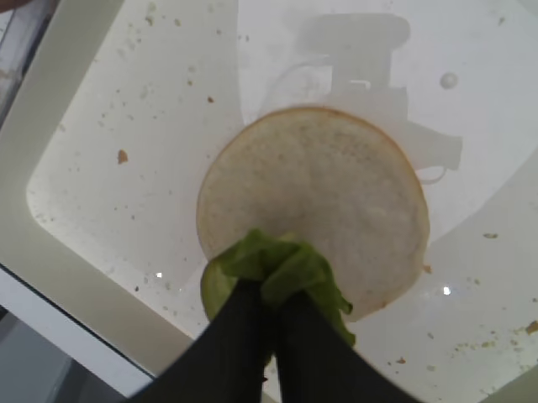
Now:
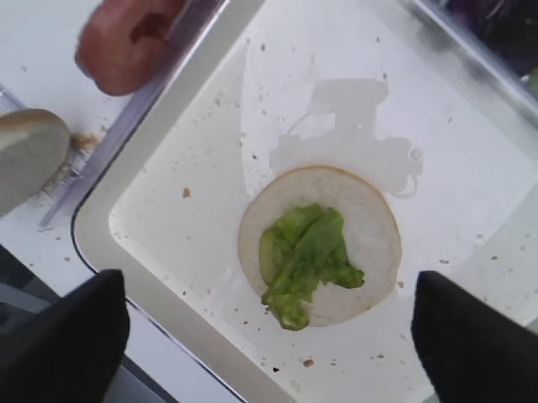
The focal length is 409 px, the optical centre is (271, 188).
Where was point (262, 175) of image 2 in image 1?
[224, 125]
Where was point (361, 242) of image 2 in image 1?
[370, 215]
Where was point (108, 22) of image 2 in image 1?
out of view
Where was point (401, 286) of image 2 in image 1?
[428, 272]
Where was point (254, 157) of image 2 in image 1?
[210, 100]
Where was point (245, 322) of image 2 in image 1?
hidden
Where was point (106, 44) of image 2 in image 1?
out of view
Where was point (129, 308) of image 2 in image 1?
[73, 309]
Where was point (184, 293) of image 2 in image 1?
[137, 289]
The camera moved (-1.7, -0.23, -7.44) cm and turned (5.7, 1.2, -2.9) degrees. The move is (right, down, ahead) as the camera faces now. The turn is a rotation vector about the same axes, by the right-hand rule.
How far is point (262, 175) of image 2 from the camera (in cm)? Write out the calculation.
Same point in image 1: (224, 125)
Lens distortion: small
With the camera's turn undone = (224, 125) rotated by (-5.7, -1.2, 2.9) degrees = (218, 164)
Shift in x = 218 − 262 = -44 px
Pixels from centre = 218 − 271 = -53 px
Depth = (focal length × move right − pixels from centre × move ahead) ÷ shift = (409 × (-1.7) − (-53) × (-7.44)) ÷ (-44) = (-695.3 − 394.32) ÷ (-44) = -1089.62 ÷ (-44) = 24.8 cm
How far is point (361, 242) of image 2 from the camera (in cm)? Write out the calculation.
Same point in image 1: (370, 215)
Lens distortion: small
With the camera's turn undone = (370, 215) rotated by (-5.7, -1.2, 2.9) degrees = (360, 261)
Shift in y = 261 − 242 = 19 px
Pixels from centre = 261 − 188 = 73 px
Depth = (focal length × move down − pixels from centre × move ahead) ÷ shift = (409 × (-0.23) − 73 × (-7.44)) ÷ 19 = (-94.07 − (-543.12)) ÷ 19 = 449.05 ÷ 19 = 23.6 cm
